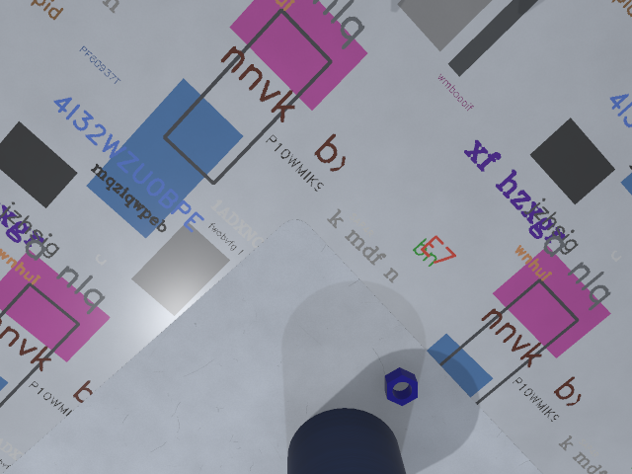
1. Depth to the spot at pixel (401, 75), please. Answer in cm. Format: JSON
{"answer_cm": 33.1}
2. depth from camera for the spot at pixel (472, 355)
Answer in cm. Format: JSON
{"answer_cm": 38.1}
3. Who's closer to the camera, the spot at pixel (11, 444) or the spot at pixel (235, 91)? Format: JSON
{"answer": "spot at pixel (235, 91)"}
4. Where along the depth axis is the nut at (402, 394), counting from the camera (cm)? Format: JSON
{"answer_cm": 38.1}
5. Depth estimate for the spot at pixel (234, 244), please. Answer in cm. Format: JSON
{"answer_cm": 35.5}
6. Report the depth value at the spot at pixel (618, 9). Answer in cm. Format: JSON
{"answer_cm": 32.5}
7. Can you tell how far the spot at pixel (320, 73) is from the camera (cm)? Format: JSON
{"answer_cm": 32.9}
